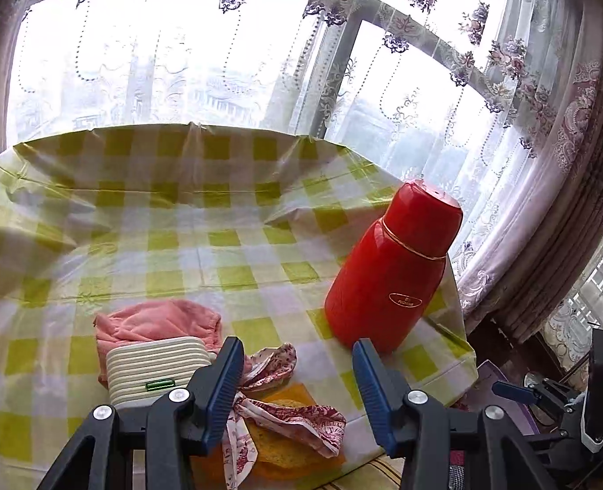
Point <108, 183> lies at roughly 43.6 centimetres from the camera.
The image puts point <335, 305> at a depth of 36.8 centimetres.
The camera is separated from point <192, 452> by 5.8 centimetres.
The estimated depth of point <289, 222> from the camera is 56.6 centimetres.
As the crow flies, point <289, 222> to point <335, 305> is 24.7 centimetres.
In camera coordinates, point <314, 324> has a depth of 38.3 centimetres.
